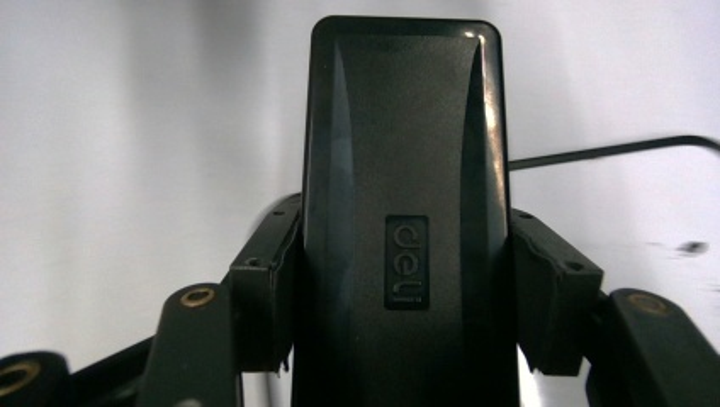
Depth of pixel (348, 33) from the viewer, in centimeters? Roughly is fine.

Around 8 centimeters.

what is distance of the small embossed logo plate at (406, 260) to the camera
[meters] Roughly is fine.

Around 0.08 meters.

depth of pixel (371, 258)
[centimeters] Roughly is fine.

Around 8 centimeters.

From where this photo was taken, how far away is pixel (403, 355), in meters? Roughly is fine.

Around 0.07 meters.

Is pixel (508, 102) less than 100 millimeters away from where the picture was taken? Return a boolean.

False

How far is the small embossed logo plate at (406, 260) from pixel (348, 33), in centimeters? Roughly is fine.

Around 5 centimeters.

